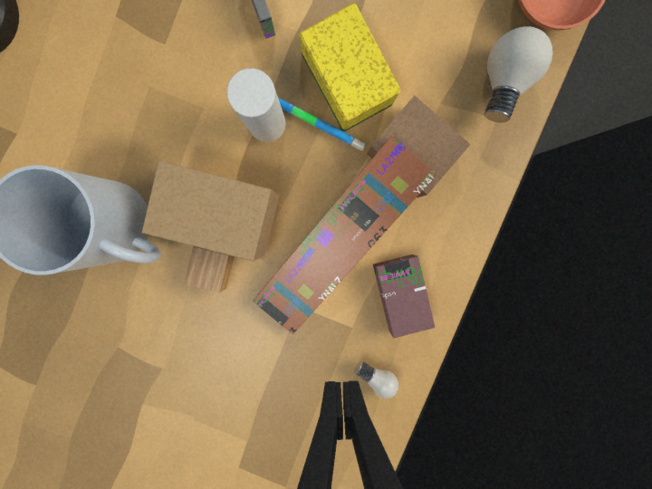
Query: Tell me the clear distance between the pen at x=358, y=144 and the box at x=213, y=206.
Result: 82 mm.
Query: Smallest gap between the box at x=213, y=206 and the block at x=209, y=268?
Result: 6 mm.
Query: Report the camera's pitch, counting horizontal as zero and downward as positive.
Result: 87 degrees.
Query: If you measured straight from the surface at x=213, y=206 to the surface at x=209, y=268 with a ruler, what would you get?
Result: 73 mm.
